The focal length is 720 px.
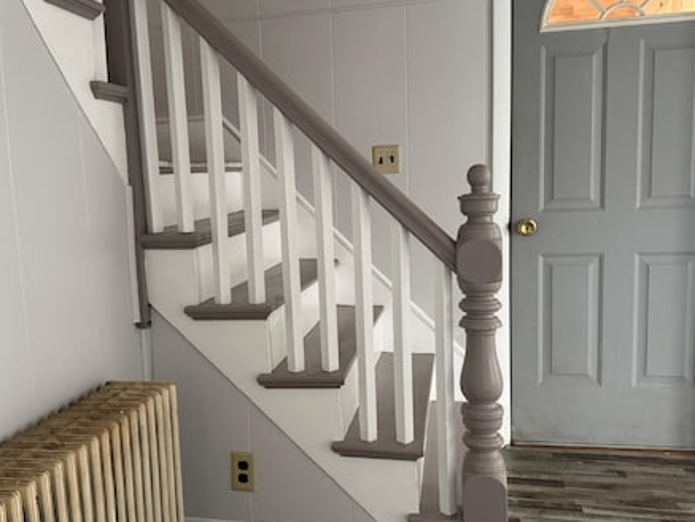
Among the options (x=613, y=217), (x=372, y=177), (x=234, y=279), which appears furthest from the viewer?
(x=613, y=217)

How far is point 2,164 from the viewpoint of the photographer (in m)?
1.59

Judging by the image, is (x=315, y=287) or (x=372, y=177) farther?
(x=315, y=287)

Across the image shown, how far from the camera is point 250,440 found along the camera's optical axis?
7.25 ft

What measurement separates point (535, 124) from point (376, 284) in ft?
3.07

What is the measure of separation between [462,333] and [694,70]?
1.39 metres

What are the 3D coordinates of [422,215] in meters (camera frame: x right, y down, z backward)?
(0.21, -0.13, -2.05)

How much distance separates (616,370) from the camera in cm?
311

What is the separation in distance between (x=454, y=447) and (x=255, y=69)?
1406mm

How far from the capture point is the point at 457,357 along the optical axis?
320 cm

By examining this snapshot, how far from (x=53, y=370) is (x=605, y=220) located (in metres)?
2.24

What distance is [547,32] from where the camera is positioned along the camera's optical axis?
2.97 meters

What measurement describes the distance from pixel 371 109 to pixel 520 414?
1470 mm

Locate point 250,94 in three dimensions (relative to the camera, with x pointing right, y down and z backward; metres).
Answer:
(-0.29, -0.50, -2.15)

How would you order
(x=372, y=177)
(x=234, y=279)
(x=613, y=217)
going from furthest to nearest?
(x=613, y=217) > (x=234, y=279) > (x=372, y=177)

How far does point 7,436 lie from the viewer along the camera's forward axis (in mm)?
1589

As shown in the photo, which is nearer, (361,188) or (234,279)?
(361,188)

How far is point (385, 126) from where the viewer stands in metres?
3.07

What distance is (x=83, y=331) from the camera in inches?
75.2

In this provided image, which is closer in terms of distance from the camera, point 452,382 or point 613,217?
point 452,382

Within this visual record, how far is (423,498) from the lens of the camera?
7.33 ft

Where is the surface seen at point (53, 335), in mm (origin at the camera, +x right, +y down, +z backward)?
(-742, 186, -1773)

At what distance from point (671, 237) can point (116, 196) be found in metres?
2.19
